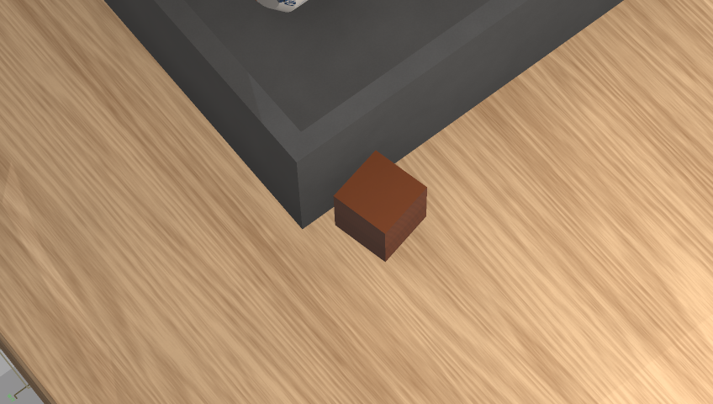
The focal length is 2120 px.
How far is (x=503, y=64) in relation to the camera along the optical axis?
1110mm

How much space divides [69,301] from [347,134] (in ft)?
0.553

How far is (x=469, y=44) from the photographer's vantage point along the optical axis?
1.061 metres

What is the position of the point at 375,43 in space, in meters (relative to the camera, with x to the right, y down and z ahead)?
(0.010, -0.085, 1.142)

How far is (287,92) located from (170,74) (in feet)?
0.209

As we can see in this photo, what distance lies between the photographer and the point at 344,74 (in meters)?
1.134

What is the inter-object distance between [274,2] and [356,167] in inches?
4.11

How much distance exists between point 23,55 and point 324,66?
16.3 cm

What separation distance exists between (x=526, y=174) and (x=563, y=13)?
3.42 inches

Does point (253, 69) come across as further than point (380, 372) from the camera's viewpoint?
Yes

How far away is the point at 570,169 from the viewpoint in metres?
1.110

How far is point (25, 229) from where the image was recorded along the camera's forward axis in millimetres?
1099

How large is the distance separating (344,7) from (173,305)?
19.4 centimetres

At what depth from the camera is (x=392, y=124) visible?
107.3 centimetres

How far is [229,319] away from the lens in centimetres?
107.5

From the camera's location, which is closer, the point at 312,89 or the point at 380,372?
the point at 380,372

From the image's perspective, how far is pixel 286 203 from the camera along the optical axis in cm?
109.2

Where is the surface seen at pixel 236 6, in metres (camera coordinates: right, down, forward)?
(-0.065, -0.106, 1.154)

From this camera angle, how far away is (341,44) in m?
1.142

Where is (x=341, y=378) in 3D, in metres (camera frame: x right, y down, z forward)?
(-0.007, 0.088, 1.060)
